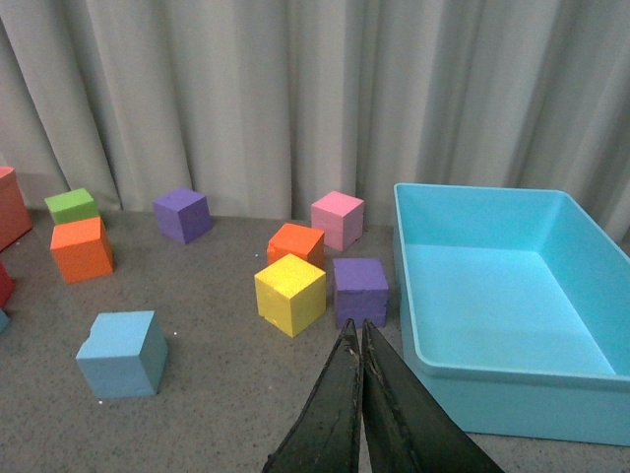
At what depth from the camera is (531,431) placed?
33.8 centimetres

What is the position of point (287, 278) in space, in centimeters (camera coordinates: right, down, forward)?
(-3.1, 4.2, 44.3)

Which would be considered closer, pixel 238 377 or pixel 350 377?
pixel 350 377

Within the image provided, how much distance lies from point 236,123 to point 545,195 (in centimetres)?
46.4

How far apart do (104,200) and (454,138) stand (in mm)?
609

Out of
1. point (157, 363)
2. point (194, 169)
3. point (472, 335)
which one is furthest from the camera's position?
point (194, 169)

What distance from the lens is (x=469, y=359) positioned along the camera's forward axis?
424 millimetres

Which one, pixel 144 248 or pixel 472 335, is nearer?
pixel 472 335

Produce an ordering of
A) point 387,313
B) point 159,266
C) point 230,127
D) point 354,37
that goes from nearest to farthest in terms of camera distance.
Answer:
point 387,313, point 354,37, point 159,266, point 230,127

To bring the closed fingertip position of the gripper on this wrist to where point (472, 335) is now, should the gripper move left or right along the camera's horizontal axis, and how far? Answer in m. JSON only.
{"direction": "right", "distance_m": 0.173}

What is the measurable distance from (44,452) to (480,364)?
42.6 cm

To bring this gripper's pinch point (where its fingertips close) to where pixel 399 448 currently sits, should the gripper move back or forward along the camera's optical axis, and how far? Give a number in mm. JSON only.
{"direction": "back", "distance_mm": 36}

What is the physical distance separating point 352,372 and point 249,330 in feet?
1.314

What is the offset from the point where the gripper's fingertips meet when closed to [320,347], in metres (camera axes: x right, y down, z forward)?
(-0.002, 0.096, 0.339)

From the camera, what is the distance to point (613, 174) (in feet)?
2.009

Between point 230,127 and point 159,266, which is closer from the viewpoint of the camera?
point 159,266

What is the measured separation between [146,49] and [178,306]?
35.5cm

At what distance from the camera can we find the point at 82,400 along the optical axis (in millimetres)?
383

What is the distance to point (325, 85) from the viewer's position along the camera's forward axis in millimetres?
563

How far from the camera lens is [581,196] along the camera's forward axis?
618 millimetres

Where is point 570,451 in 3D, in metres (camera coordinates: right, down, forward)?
(0.222, 0.183, 0.338)

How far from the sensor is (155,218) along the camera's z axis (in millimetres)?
684

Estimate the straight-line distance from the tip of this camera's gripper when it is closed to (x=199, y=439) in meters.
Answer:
0.314

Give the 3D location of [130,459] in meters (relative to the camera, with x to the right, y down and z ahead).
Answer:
(-0.160, 0.188, 0.335)

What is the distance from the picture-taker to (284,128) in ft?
1.994

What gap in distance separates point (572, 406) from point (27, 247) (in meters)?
0.736

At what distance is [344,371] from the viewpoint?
78 millimetres
